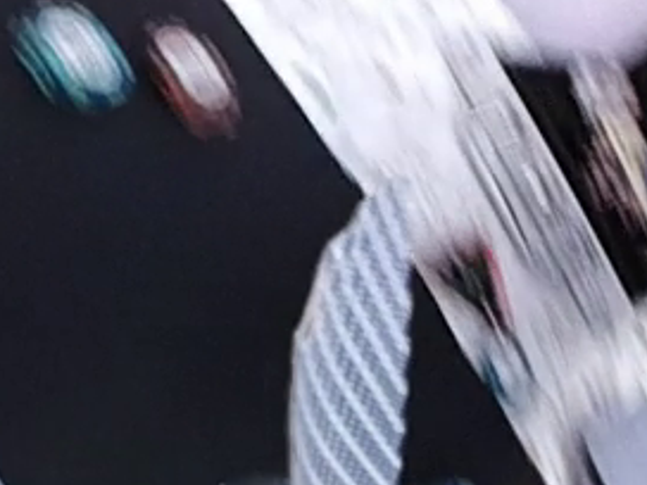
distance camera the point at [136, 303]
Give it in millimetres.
302 millimetres
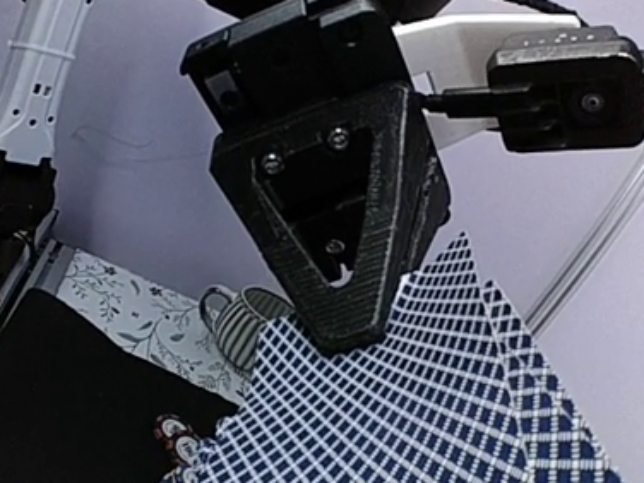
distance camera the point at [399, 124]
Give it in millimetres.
155 millimetres
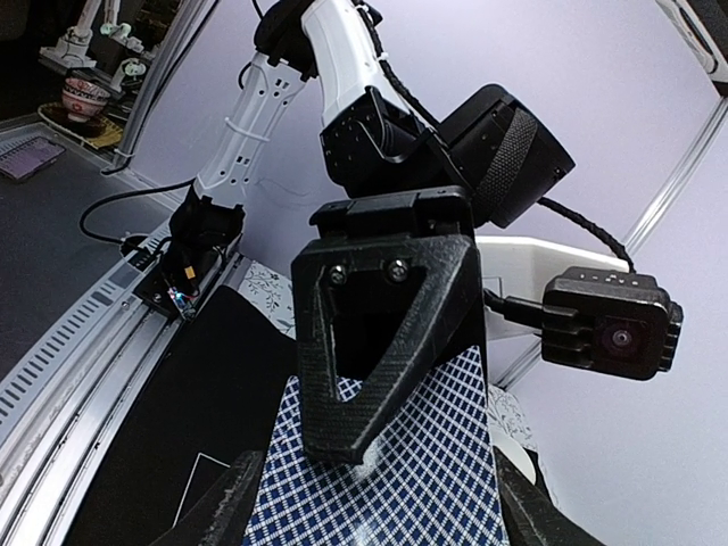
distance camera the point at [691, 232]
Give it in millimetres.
630 millimetres
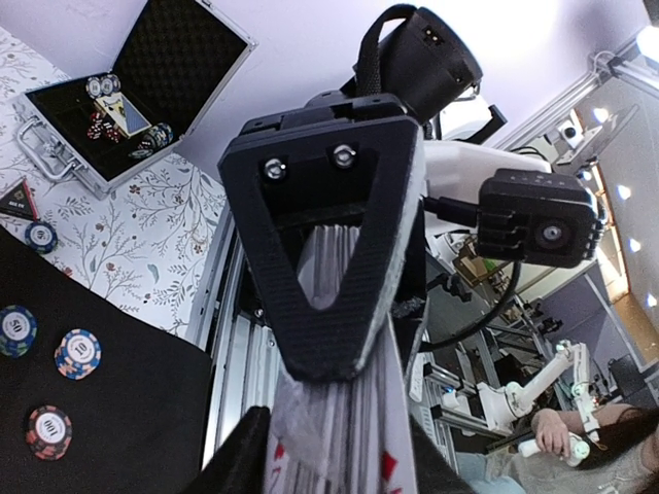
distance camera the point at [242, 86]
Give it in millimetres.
562 millimetres
